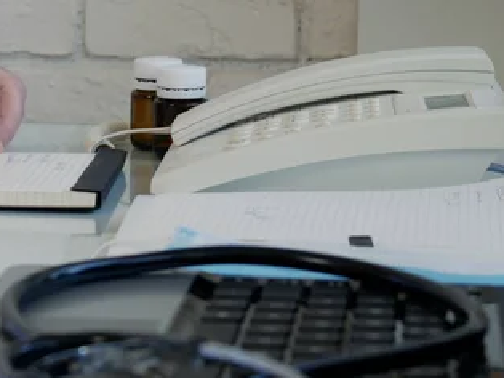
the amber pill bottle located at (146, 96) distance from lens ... 1435 mm.
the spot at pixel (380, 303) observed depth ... 899 mm.
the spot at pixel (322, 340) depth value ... 864 mm.
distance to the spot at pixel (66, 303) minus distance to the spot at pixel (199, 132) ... -382 mm.
